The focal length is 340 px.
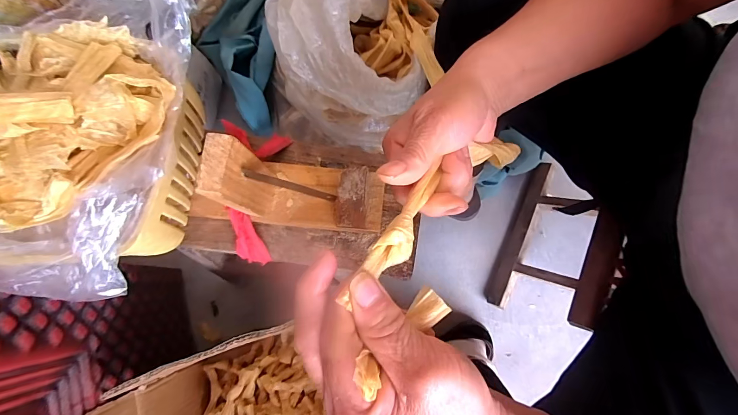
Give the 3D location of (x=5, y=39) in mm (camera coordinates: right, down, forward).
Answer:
(-296, -137, 273)

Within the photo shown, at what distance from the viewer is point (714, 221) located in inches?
9.25

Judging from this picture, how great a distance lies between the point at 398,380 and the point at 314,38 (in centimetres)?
38.3

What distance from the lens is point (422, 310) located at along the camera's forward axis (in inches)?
7.30

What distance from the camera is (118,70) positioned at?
261 mm

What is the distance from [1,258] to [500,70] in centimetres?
37.4

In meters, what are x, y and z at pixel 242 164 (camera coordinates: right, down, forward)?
(-0.094, -0.032, 0.249)

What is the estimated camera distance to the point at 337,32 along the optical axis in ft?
1.223

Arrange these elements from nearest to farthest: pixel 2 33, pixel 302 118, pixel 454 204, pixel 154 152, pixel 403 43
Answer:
pixel 454 204 → pixel 154 152 → pixel 2 33 → pixel 403 43 → pixel 302 118

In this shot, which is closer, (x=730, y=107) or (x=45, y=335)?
(x=730, y=107)

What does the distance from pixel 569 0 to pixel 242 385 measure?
2.106 feet

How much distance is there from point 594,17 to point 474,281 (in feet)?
1.668

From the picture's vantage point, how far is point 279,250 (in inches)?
13.27

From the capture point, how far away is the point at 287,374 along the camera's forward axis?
1.808 ft

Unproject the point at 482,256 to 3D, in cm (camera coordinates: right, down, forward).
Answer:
(23.0, 10.0, 68.0)

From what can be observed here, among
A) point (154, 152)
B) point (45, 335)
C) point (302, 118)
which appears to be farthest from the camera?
point (302, 118)

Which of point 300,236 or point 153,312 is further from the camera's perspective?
point 153,312

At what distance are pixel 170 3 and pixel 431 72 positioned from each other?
0.892 ft

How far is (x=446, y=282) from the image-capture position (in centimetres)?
67.4

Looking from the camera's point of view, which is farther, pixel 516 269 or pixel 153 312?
pixel 516 269

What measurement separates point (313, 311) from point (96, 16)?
324 mm

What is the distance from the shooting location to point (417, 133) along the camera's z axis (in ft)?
0.709

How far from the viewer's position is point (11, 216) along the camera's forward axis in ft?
0.764
